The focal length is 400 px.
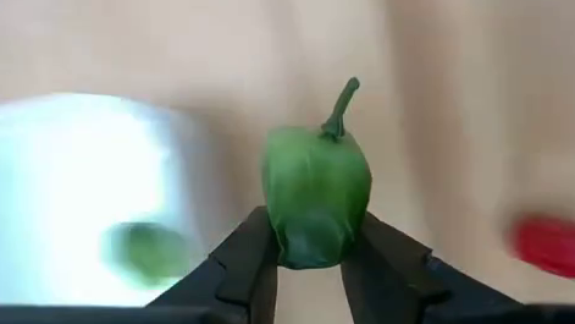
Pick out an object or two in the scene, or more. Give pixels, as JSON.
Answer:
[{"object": "stem", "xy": [341, 103]}]

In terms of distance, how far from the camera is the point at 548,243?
0.173 meters

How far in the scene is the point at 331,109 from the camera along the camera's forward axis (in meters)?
0.187

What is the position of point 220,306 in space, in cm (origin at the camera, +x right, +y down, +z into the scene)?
(-1.0, 2.1, 5.6)

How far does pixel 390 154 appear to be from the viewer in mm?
189

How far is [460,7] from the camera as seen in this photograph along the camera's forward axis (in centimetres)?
17.6

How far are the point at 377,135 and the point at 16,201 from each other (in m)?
0.192

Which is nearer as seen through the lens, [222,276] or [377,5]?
[222,276]

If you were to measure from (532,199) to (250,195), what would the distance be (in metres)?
0.133

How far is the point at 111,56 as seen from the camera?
19.0cm

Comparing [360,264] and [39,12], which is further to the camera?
[39,12]

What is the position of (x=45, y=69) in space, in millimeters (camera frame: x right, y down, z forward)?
(-122, -47, 193)

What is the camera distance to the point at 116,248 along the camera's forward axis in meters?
0.206

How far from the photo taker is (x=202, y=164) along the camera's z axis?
0.641 feet

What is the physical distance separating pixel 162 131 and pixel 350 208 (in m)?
0.133

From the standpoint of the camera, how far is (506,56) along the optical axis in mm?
178

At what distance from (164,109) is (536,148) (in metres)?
0.175

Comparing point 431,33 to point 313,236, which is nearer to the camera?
point 313,236
